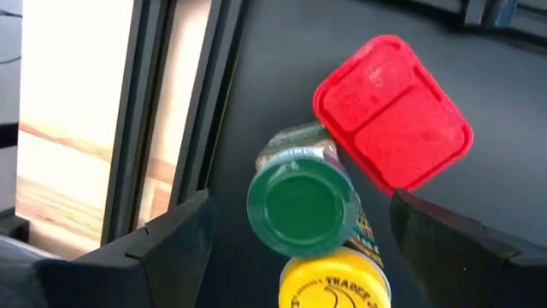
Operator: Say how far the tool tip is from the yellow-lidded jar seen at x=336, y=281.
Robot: about 0.037 meters
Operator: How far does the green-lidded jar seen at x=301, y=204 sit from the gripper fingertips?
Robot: about 0.001 meters
